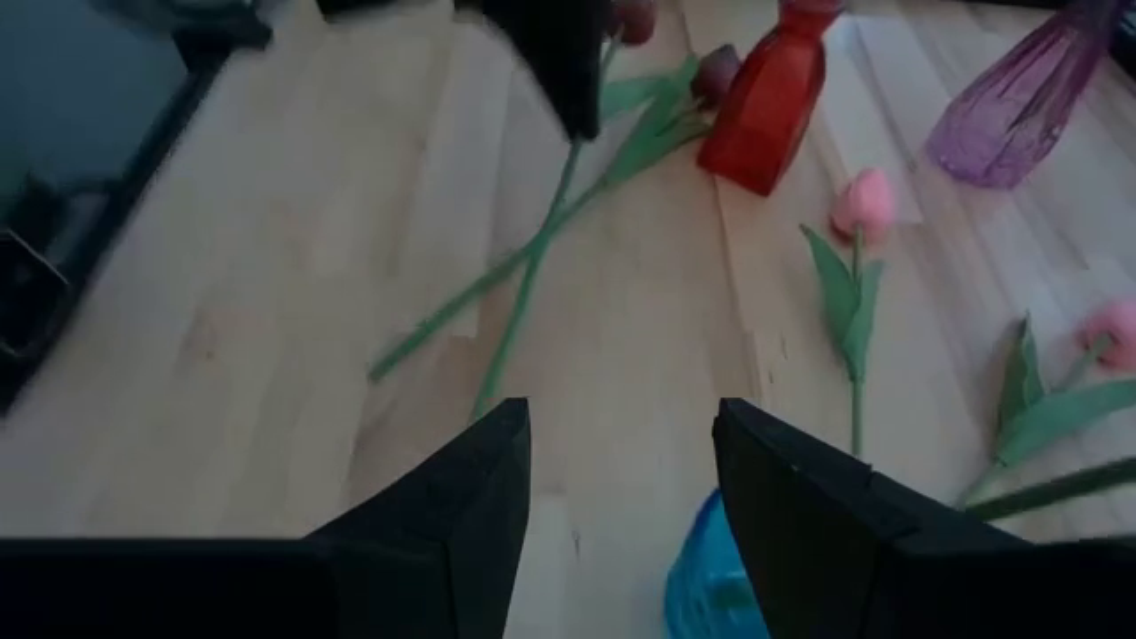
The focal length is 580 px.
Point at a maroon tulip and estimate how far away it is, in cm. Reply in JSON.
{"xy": [723, 55], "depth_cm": 38.6}
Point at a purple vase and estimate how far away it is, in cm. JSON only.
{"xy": [996, 134], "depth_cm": 36.7}
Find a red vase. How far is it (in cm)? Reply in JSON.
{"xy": [751, 144], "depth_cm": 34.6}
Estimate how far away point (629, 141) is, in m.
0.37
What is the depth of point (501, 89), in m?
0.40
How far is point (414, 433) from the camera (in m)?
0.26
